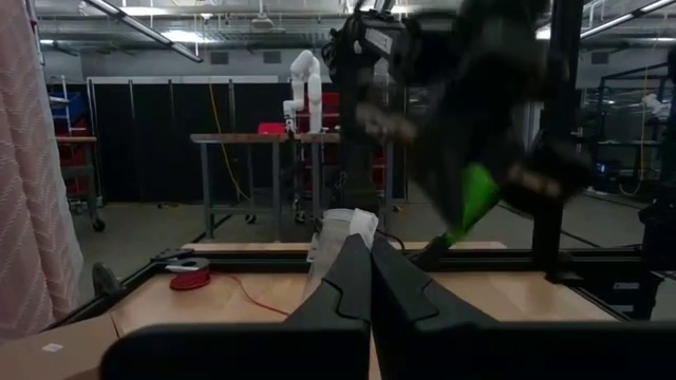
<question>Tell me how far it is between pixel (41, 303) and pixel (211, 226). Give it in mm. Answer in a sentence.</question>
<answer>The distance of pixel (41, 303) from pixel (211, 226) is about 1998 mm.</answer>
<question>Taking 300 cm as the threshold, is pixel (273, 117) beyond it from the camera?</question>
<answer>yes</answer>
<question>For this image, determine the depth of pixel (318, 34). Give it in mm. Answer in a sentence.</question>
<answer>From the lens, pixel (318, 34) is about 4713 mm away.</answer>
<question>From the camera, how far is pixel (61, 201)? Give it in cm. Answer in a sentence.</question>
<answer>From the viewpoint of this photo, pixel (61, 201) is 119.7 cm away.</answer>
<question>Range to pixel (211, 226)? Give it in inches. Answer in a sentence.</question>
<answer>Pixel (211, 226) sits 118.3 in from the camera.</answer>
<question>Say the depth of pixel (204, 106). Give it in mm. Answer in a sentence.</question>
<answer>From the viewpoint of this photo, pixel (204, 106) is 4576 mm away.</answer>
